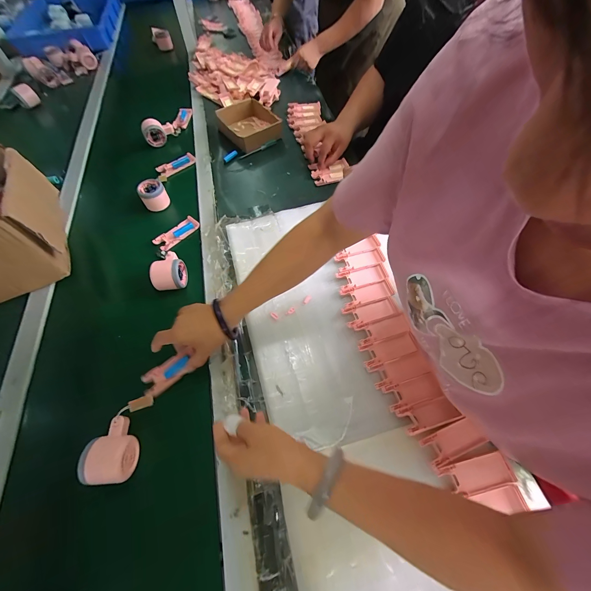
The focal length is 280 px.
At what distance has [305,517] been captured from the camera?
37.1 cm

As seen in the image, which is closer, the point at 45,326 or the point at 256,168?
the point at 45,326

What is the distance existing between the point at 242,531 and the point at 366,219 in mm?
436

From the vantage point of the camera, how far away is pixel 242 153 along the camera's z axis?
0.788 meters

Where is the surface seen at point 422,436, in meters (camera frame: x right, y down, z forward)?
(0.188, 0.208, 0.407)

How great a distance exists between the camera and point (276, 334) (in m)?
0.509

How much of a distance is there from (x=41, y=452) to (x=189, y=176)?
675mm

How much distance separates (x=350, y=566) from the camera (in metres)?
0.341

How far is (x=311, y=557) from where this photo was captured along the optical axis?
1.137ft

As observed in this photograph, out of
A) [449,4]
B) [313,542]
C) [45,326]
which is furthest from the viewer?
[45,326]

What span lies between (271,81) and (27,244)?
2.955ft

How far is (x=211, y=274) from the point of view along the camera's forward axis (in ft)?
1.916

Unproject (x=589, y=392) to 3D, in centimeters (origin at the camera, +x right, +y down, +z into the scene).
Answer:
(17.9, 5.9, 16.7)

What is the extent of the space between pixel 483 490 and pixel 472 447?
0.169ft

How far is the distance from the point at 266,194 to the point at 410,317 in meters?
0.533

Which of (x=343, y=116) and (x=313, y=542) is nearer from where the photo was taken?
(x=313, y=542)

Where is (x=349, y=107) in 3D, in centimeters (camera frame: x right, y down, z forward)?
(15.1, -52.2, 76.2)

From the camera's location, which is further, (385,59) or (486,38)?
(385,59)

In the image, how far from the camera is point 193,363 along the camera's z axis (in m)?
0.433

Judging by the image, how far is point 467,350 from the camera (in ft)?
0.872

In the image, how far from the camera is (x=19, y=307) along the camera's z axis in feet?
1.808

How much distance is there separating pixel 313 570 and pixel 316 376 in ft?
0.794

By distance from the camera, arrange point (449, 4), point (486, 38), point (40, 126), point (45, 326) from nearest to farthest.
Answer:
point (486, 38)
point (449, 4)
point (45, 326)
point (40, 126)
